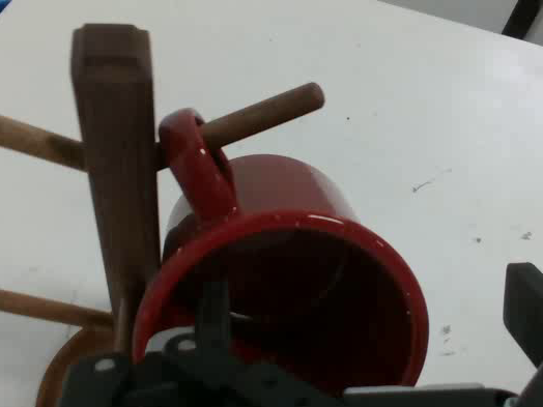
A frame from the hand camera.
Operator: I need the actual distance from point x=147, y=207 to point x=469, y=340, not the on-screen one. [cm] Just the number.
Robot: 36.0
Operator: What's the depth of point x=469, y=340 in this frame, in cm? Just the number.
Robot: 49.6
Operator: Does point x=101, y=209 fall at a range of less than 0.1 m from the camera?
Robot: No
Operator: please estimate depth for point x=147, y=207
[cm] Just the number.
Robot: 21.5
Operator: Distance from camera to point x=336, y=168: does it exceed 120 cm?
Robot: No
